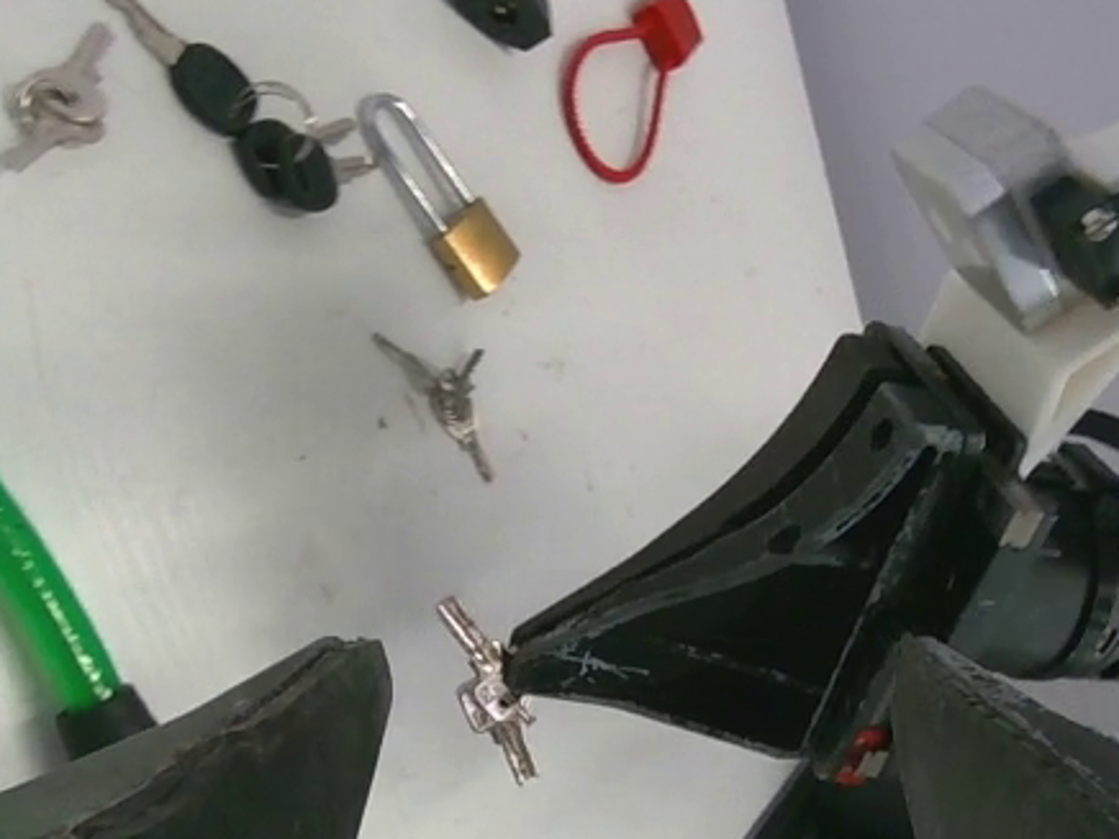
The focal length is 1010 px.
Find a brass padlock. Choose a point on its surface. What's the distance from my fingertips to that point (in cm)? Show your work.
Where the fingertips would meet: pixel (630, 658), depth: about 14.9 cm
Brass padlock: pixel (470, 245), depth: about 35.3 cm
Forward = object depth - fingertip depth = 35.3 - 14.9 = 20.4 cm
Right of the fingertips: about -5.6 cm
Down from the fingertips: about -12.0 cm
Distance = sqrt(forward^2 + right^2 + down^2) = sqrt(20.4^2 + (-5.6)^2 + (-12.0)^2) = 24.3 cm
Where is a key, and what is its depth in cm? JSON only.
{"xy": [209, 83], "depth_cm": 27.5}
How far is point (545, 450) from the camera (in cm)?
39.1
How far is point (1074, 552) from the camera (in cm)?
23.8
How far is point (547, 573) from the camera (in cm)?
38.2
